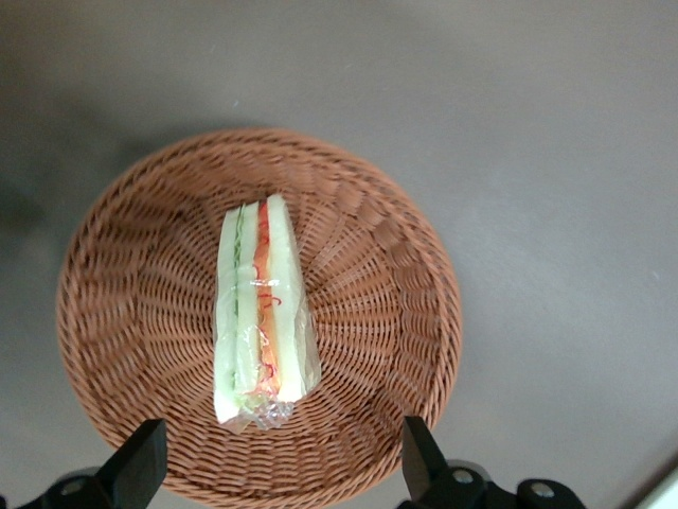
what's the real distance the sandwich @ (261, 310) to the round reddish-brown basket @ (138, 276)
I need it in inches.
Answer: Around 5.6 in
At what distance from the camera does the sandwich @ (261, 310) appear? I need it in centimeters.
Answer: Around 24.7 cm
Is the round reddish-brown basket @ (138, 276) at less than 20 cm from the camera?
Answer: No
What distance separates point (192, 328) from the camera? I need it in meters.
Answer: Around 0.334 m
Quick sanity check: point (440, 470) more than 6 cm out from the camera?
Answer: Yes
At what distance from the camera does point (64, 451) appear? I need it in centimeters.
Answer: Around 37.2 cm
